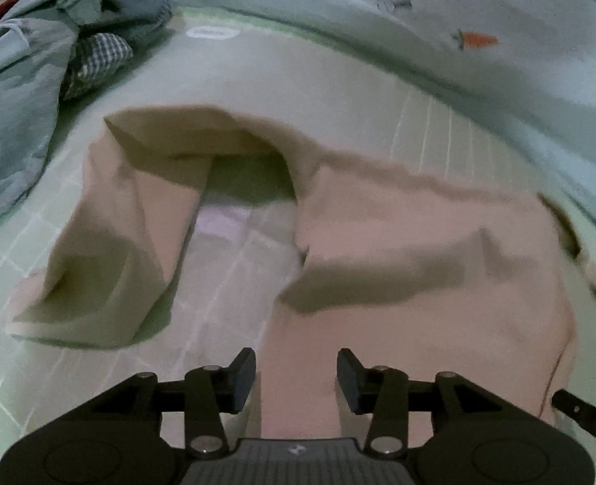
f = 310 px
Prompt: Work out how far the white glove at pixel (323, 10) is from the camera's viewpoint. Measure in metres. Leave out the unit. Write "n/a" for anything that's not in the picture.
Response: n/a

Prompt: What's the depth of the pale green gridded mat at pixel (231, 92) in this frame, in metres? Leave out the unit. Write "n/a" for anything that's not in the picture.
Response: 0.307

